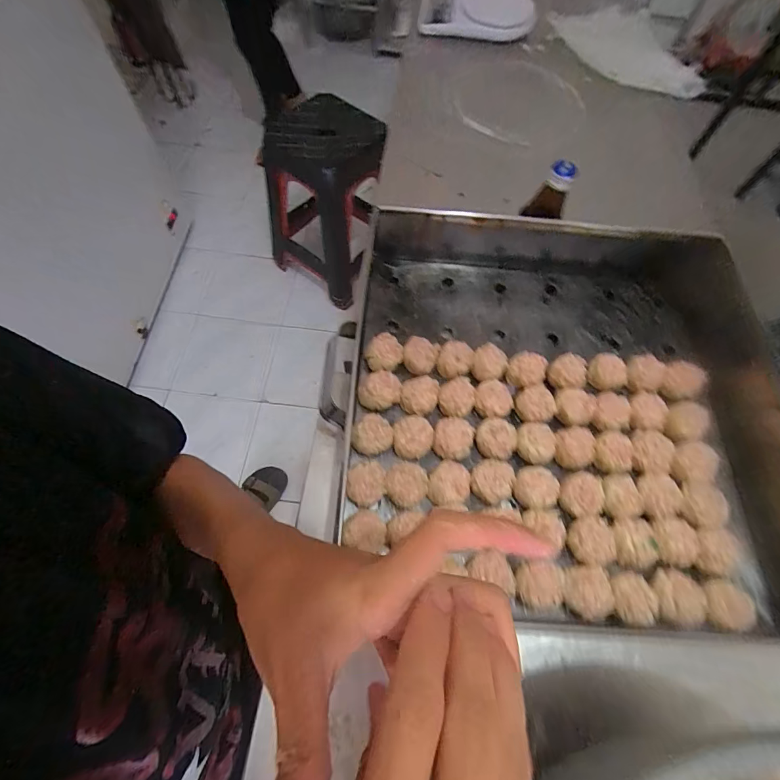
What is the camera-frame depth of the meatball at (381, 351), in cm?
43.4
